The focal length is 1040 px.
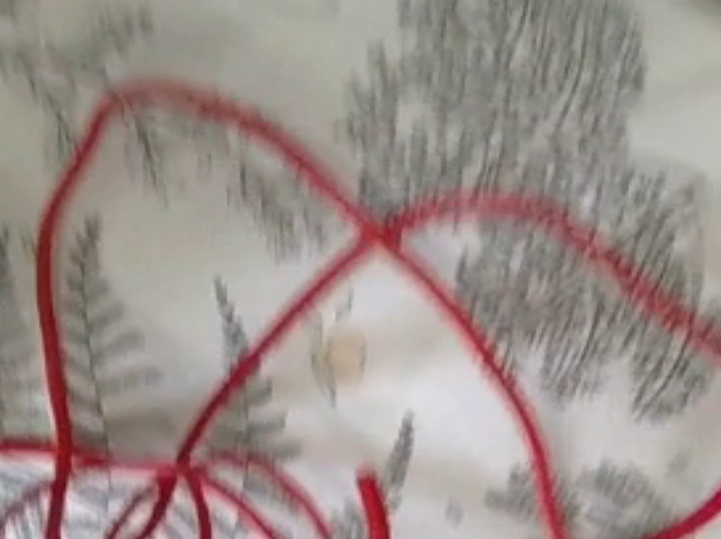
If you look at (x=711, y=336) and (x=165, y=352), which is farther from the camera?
(x=165, y=352)

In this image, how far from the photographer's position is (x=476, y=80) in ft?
0.603

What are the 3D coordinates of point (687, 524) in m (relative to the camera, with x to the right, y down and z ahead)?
(0.055, 0.043, 0.175)

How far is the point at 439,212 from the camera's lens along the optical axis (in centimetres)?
18.5

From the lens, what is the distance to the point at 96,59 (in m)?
0.200

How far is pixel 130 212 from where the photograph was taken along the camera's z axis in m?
0.198

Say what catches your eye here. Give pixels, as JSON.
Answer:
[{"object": "cables", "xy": [183, 487]}]

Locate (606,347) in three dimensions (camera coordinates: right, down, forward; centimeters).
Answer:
(4.2, 1.3, 17.8)

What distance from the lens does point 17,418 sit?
20.2cm

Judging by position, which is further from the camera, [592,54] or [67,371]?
[67,371]

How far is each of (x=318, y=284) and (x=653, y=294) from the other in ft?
0.193

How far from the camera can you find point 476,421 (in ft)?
0.599

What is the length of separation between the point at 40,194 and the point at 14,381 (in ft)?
0.123

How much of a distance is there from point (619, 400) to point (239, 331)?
0.227ft

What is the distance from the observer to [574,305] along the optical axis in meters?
0.180

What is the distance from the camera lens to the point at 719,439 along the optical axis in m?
0.174

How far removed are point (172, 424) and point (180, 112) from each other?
59 mm
